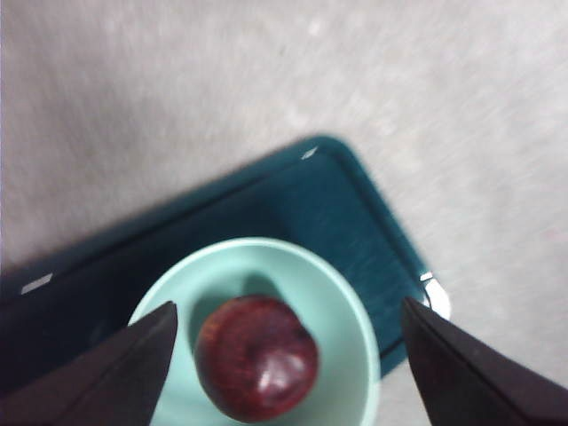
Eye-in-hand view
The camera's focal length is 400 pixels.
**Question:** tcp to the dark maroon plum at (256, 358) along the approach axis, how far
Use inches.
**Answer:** about 1.9 inches

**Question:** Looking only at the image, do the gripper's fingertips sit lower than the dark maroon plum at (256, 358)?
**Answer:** no

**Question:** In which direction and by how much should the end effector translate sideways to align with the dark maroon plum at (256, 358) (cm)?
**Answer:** left 1.7 centimeters

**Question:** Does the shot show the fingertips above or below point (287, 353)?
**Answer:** above

